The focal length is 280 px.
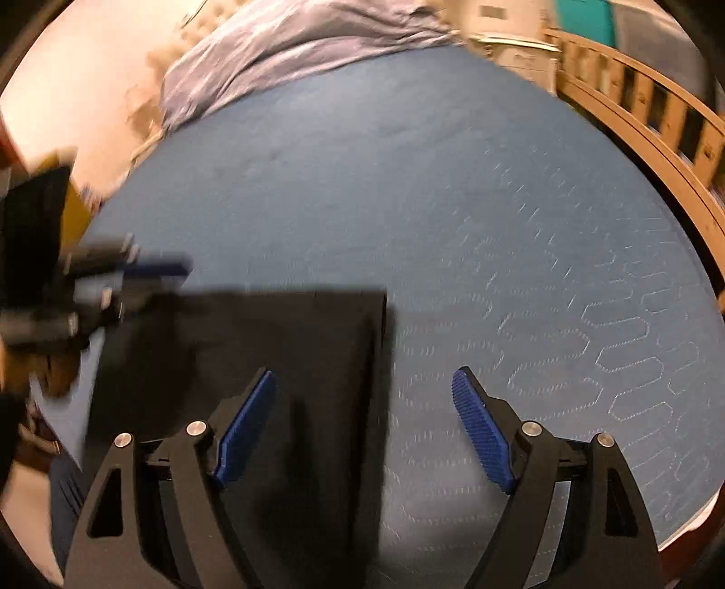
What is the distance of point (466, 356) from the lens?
0.157m

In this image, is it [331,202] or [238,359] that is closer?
[238,359]

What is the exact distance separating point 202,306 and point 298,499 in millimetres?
165

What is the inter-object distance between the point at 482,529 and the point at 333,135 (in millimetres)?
454

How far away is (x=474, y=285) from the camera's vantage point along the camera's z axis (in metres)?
0.180

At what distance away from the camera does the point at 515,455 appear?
6.2 centimetres

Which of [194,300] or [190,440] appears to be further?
[194,300]

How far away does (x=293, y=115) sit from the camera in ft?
1.505

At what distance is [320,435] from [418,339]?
82mm

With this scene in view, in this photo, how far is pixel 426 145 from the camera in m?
0.287

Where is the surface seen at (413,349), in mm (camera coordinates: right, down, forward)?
(29, 29, 167)

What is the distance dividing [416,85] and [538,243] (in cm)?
46.7

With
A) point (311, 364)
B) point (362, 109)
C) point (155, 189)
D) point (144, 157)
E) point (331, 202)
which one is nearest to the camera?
point (311, 364)

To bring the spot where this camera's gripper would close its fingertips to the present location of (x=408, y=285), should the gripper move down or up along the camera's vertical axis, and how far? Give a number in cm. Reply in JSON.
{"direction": "up", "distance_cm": 4.8}

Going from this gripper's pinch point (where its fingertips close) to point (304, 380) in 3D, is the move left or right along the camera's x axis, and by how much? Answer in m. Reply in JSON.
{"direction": "left", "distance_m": 0.037}

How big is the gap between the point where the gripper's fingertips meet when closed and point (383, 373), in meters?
0.035

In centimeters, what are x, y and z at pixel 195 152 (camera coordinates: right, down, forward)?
(-42.2, -37.3, 52.9)

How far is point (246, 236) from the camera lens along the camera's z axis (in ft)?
0.875

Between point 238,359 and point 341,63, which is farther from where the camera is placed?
point 341,63

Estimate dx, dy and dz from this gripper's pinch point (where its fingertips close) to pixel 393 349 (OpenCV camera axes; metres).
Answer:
(0.017, -0.008, 0.041)

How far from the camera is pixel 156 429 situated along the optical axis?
0.157 m

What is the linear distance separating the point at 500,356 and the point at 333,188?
22.4 cm

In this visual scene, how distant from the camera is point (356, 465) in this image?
0.133 metres

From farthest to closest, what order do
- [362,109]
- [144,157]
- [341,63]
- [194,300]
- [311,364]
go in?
[144,157] > [341,63] > [362,109] > [194,300] > [311,364]

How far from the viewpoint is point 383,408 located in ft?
0.494

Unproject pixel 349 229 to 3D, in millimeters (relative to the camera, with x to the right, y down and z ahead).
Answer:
(-14, -62, 234)

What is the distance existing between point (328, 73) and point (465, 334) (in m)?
0.942
